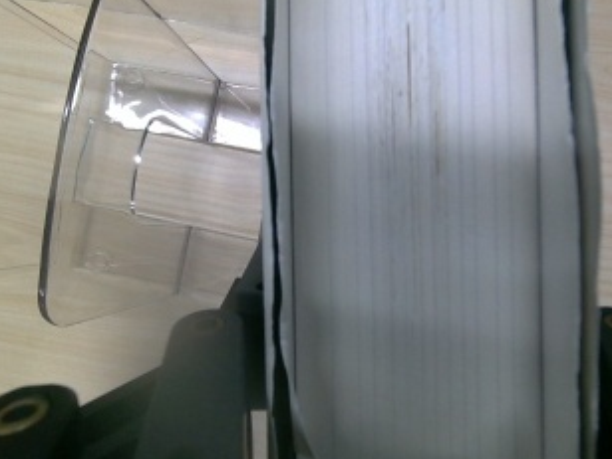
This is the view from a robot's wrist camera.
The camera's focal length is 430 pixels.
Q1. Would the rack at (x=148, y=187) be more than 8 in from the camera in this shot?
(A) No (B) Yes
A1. (B) Yes

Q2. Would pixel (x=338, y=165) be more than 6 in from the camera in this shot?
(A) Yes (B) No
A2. (B) No

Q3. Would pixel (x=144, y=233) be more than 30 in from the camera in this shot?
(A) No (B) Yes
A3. (A) No

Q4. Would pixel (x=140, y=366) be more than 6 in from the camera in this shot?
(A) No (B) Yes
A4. (B) Yes

